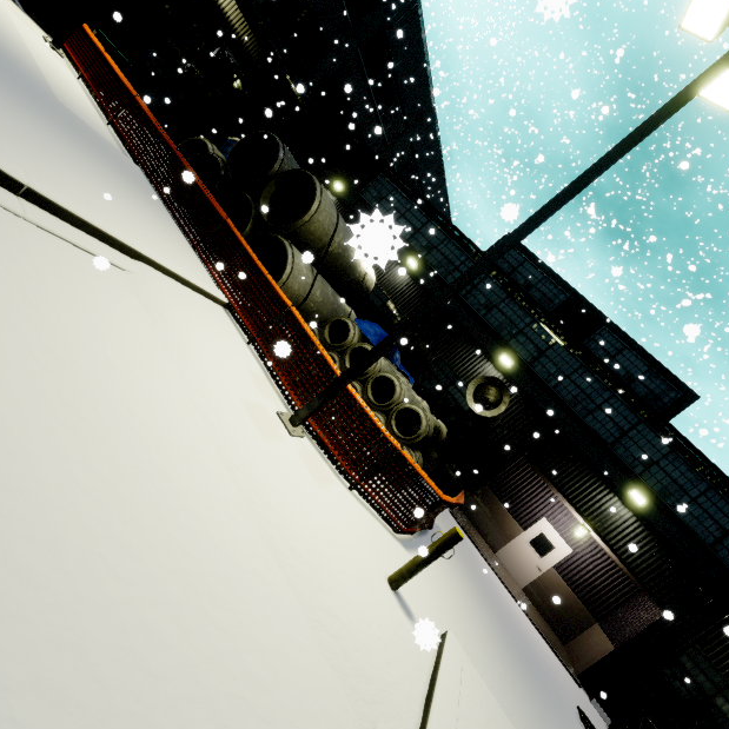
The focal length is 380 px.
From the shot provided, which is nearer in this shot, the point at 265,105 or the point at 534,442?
the point at 534,442

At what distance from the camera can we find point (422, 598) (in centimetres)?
634

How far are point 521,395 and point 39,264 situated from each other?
14204 millimetres

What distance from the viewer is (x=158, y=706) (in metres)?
2.27

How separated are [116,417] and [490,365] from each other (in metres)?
13.6

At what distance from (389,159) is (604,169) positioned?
24314mm

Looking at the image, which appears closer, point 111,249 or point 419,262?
point 111,249

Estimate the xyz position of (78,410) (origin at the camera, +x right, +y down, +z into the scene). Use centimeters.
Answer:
(-246, 39, 325)

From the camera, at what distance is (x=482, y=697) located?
530 centimetres

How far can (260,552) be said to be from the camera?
3.95 meters

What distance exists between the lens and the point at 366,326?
11.3m

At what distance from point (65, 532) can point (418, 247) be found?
16.7 m

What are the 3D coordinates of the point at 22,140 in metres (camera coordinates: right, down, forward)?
(-4.87, -3.20, 5.35)

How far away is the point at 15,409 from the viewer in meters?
2.79

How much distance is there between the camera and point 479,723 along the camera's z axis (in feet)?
15.5

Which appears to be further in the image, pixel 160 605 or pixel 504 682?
pixel 504 682

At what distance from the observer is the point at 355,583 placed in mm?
4852

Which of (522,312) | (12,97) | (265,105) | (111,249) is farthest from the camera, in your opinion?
(265,105)

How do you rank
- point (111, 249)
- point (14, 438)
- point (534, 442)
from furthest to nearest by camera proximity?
point (534, 442), point (111, 249), point (14, 438)

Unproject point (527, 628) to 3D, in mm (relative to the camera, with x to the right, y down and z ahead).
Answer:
(4849, 7841, 11315)

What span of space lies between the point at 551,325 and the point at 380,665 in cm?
1355

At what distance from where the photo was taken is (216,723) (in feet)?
8.07

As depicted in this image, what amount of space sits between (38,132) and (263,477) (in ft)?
21.7
